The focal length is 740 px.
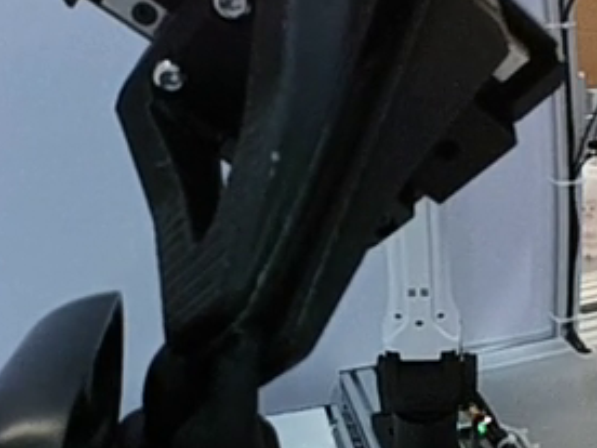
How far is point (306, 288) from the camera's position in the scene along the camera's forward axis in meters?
0.098

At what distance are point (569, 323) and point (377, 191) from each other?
86.6 centimetres

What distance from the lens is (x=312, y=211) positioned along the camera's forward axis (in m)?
0.103

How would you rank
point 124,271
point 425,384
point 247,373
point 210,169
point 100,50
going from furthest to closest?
point 124,271 → point 100,50 → point 425,384 → point 210,169 → point 247,373

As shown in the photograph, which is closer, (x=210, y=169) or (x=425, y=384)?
(x=210, y=169)

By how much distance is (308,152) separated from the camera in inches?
3.97

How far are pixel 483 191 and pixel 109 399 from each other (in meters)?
0.794

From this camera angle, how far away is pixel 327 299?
99 millimetres

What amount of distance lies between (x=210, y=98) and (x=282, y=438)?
0.669m

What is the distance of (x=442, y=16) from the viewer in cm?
12.5

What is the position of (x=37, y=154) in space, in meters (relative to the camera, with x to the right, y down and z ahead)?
(-0.280, -0.075, 0.756)

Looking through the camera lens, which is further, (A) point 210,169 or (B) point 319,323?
(A) point 210,169

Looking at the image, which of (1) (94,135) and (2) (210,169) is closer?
(2) (210,169)

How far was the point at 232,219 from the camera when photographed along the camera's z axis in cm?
9.6

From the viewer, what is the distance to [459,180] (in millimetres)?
173

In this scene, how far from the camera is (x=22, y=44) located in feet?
2.381

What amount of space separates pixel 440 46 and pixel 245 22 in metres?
0.037

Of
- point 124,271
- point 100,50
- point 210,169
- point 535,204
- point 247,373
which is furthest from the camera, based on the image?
point 535,204

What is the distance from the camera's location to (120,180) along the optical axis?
77.4 cm

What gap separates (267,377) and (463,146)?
9.2 centimetres

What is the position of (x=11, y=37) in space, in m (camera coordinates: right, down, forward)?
(-0.300, -0.200, 0.721)

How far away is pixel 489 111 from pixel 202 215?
0.078m

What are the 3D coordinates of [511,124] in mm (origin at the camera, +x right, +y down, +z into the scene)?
(50, -23, 166)
